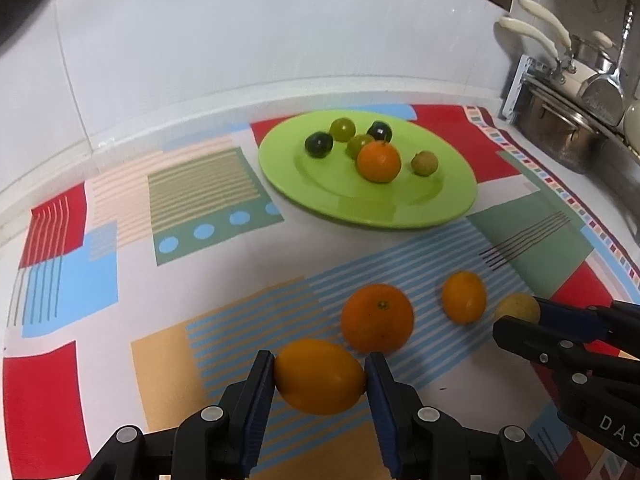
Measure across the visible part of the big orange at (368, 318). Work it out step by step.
Physical span ~ 3.9 cm
Opposite edges: (340, 319), (413, 317)
Span in pixels = sqrt((413 - 340)**2 + (319 - 317)**2) = 73 px
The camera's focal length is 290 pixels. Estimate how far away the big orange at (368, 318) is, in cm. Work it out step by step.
Depth = focal length * physical span / span in pixels = 290 * 3.9 / 73 = 15.5 cm
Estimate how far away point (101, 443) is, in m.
0.118
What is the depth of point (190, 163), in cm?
26.6
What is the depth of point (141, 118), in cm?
24.0
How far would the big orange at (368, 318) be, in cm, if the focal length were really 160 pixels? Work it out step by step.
Depth = focal length * physical span / span in pixels = 160 * 3.9 / 73 = 8.5 cm
